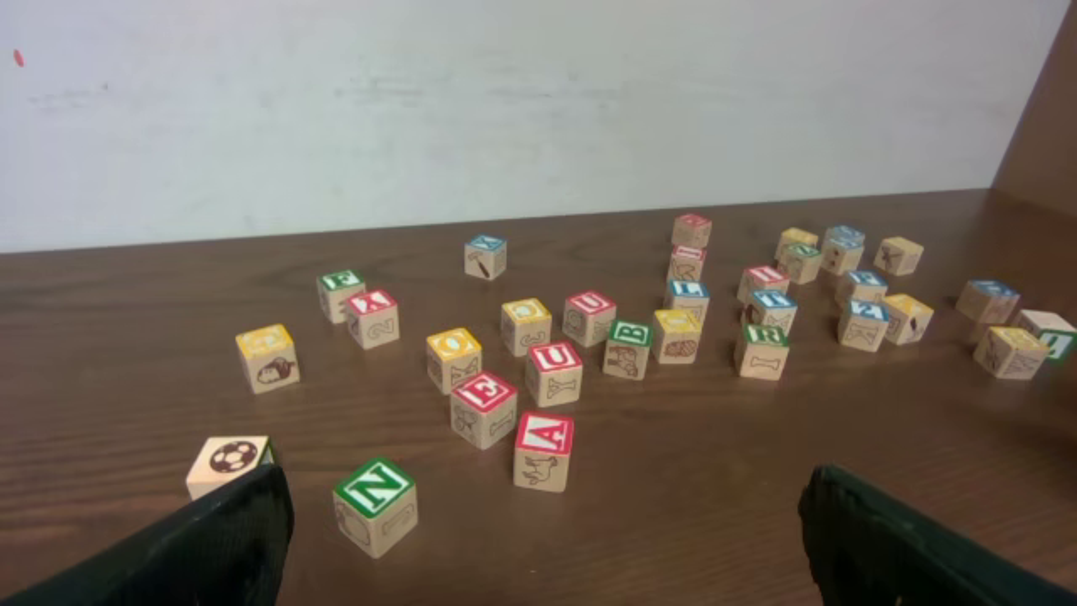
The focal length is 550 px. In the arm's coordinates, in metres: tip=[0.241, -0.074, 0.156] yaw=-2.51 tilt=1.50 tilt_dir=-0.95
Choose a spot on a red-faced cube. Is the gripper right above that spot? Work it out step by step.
Red-faced cube: pixel (556, 364)
Spot straight below the gripper: below the image
Offset right in the image ≈ 0.020 m
Offset up in the image ≈ 0.226 m
Image right, in the arm's axes = (cos(yaw), sin(yaw)) = (cos(-2.51), sin(-2.51)) = (-0.807, -0.590)
Image up, in the arm's axes = (-sin(yaw), cos(yaw)) = (0.590, -0.807)
Move = offset right × image right + offset up × image up = 0.020 × (-0.807, -0.590) + 0.226 × (0.590, -0.807) = (0.117, -0.194) m
Goal = tip + move = (0.241, -0.074) + (0.117, -0.194) = (0.358, -0.268) m
Length of the move = √(0.117² + (-0.194)²) = 0.227 m
Lined up (within 0.02 m)? 0.227 ≥ 0.02, so no
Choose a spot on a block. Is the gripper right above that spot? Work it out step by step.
Block: pixel (376, 497)
Spot straight below the gripper: below the image
Offset right in the image ≈ -0.068 m
Offset up in the image ≈ 0.113 m
Image right, in the arm's axes = (cos(yaw), sin(yaw)) = (cos(-2.51), sin(-2.51)) = (-0.807, -0.590)
Image up, in the arm's axes = (-sin(yaw), cos(yaw)) = (0.590, -0.807)
Move = offset right × image right + offset up × image up = -0.068 × (-0.807, -0.590) + 0.113 × (0.590, -0.807) = (0.122, -0.051) m
Goal = tip + move = (0.241, -0.074) + (0.122, -0.051) = (0.363, -0.125) m
Length of the move = √(0.122² + (-0.051)²) = 0.132 m
Lined up (within 0.02 m)? 0.132 ≥ 0.02, so no
